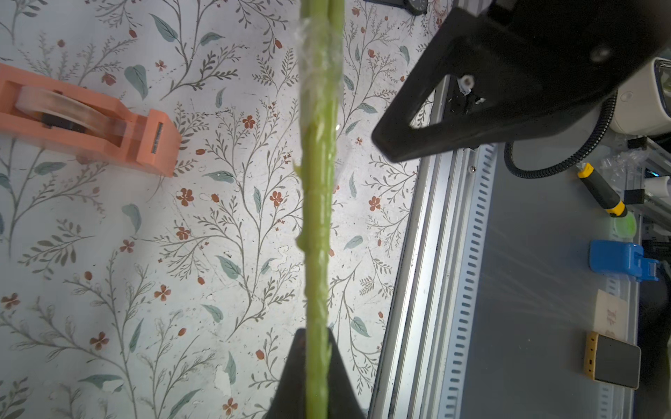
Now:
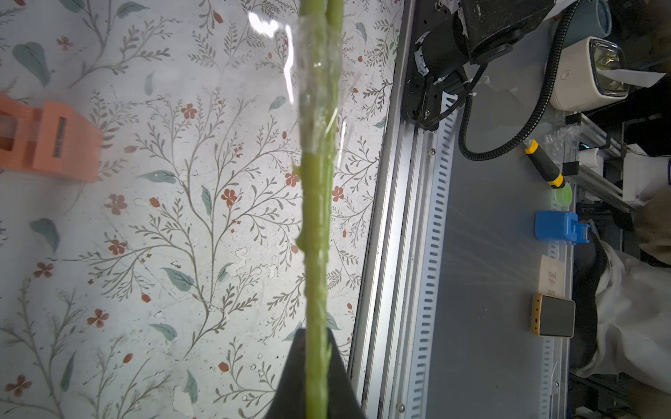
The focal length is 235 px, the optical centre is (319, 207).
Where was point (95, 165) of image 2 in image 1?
[173, 163]
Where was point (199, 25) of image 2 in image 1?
[262, 50]
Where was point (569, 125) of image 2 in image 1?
[632, 150]
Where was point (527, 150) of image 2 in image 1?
[580, 173]
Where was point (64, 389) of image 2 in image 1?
[131, 350]
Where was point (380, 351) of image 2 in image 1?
[410, 366]
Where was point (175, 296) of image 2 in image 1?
[225, 282]
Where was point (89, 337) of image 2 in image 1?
[154, 308]
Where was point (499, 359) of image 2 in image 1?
[543, 399]
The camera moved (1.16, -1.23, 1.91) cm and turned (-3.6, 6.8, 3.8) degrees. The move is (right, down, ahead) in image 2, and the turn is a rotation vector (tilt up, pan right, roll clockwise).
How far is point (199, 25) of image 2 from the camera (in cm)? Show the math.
In image 1: (262, 50)
Lens distortion: small, but non-square pixels can throw off triangulation
Depth by eye ≈ 24.0 cm
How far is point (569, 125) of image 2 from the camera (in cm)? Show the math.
In image 1: (632, 150)
Lens distortion: small
Without the rotation = (632, 150) rotated by (3.6, -6.8, -3.8) degrees = (565, 125)
Shift in x = 565 - 569 = -4 px, too small to triangulate
Depth by eye ≈ 54.7 cm
